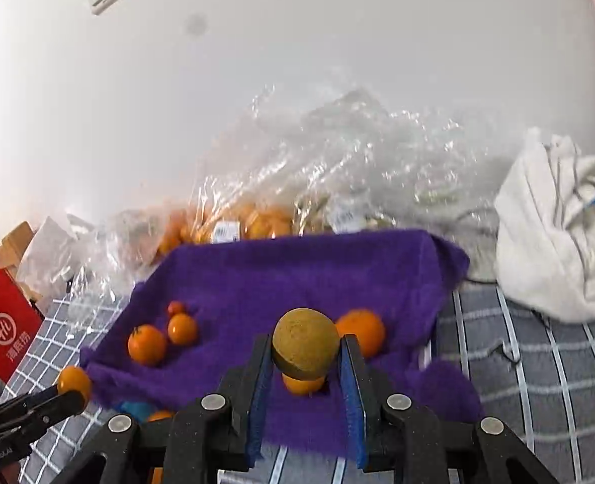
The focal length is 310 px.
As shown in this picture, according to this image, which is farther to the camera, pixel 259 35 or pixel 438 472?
pixel 259 35

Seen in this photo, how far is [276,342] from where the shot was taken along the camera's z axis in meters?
0.107

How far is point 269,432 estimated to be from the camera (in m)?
0.178

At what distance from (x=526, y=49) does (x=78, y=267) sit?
0.759 metres

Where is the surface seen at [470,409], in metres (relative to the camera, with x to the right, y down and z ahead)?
(0.103, 0.098, 0.144)

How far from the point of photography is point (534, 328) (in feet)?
0.633

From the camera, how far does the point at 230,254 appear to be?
0.371 metres

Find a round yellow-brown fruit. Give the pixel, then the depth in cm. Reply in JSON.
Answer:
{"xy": [306, 341], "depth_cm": 10.4}

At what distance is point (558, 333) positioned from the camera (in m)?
0.180

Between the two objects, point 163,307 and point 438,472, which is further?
point 163,307

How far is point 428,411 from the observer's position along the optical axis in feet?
0.226

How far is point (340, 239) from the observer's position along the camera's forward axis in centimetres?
32.2

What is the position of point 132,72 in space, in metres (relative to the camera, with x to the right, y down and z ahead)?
(-0.288, -0.301, 0.428)

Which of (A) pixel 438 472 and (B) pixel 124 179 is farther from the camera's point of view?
(B) pixel 124 179

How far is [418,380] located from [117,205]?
0.659 metres

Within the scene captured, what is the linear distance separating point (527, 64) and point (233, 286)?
50.0cm

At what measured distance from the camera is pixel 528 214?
0.211 metres

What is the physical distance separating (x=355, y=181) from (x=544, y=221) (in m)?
0.232

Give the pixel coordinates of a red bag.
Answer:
(1, 325)
